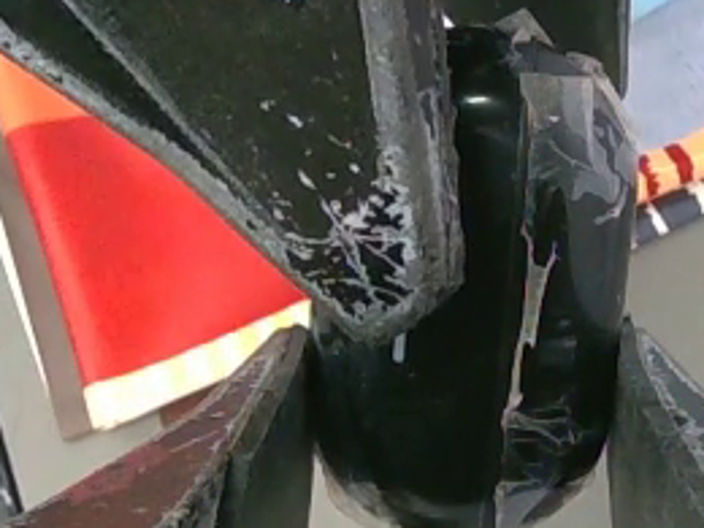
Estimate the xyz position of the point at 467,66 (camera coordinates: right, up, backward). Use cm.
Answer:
(1.3, 2.3, -12.0)

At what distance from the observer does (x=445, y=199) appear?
0.103 meters

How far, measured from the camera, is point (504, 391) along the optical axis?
127mm

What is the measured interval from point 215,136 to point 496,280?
3.7cm

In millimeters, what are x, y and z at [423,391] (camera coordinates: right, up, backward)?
(9, -15, -127)

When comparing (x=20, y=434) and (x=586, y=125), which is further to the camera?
(x=20, y=434)

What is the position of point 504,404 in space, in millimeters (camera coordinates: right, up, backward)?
(19, -17, -127)

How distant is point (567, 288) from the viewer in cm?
12.3

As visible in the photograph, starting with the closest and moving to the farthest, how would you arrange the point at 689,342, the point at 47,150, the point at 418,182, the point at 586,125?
1. the point at 418,182
2. the point at 586,125
3. the point at 689,342
4. the point at 47,150

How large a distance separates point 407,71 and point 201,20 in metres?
0.020

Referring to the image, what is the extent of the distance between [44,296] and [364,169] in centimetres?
28.0

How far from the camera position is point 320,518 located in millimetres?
336

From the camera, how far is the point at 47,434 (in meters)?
0.351

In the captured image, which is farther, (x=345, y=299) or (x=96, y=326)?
(x=96, y=326)

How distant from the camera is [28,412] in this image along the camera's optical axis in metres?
0.354

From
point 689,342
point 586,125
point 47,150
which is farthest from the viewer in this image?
point 47,150

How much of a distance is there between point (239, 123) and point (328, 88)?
0.011m

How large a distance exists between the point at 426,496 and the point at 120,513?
5.3 centimetres

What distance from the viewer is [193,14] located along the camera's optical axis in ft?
0.323

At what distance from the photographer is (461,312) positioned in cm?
12.3

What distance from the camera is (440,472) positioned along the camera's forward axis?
0.131 meters

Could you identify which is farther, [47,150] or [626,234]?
[47,150]

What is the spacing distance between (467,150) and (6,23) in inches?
1.91
